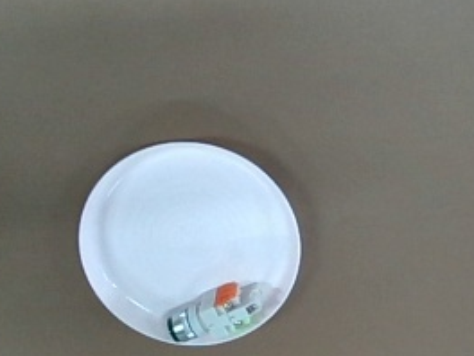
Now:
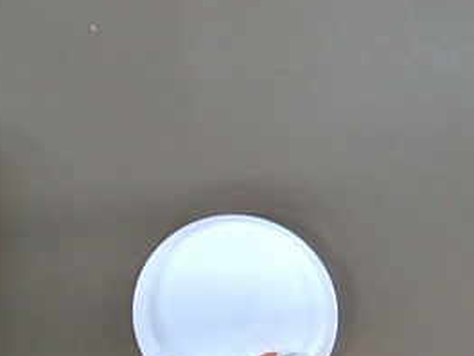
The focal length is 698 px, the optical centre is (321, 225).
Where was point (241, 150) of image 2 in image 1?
[188, 66]
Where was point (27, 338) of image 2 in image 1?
out of view
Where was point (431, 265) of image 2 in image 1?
[401, 190]
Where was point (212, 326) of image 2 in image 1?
[167, 257]
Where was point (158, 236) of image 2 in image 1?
[102, 164]
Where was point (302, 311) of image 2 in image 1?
[262, 241]
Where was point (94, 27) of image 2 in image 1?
out of view
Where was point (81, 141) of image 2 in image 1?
[4, 57]
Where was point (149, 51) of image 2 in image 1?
out of view
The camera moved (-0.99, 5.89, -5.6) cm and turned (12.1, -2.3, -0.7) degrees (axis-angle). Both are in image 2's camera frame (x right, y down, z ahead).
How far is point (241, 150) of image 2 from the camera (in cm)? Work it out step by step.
Same point in image 1: (188, 66)
Lens distortion: small
With the camera's turn undone = (188, 66) rotated by (-12.1, 2.3, 0.7) degrees = (221, 215)
Shift in y = 215 - 150 = 65 px
Pixels from centre = 215 - 225 = -10 px
Depth = (focal length * move down - pixels from centre * move ahead) / shift = (698 * 5.89 - (-10) * (-5.6)) / 65 = (4111.22 - 56) / 65 = 4055.22 / 65 = 62.4 cm
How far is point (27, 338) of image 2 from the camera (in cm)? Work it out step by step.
Same point in image 1: out of view, so can't triangulate
Estimated depth ≈ 64.7 cm
